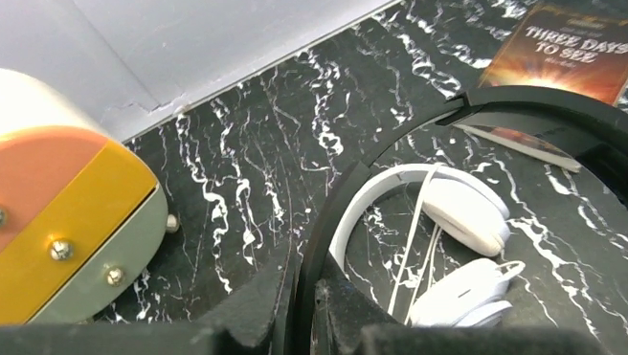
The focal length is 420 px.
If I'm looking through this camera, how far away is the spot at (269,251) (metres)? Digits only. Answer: 0.486
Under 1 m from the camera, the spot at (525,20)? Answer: Yes
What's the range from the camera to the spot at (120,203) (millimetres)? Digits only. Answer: 431
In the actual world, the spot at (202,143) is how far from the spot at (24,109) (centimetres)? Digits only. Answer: 25.1
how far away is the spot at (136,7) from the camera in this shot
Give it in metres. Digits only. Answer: 0.539
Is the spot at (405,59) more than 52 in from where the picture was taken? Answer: No
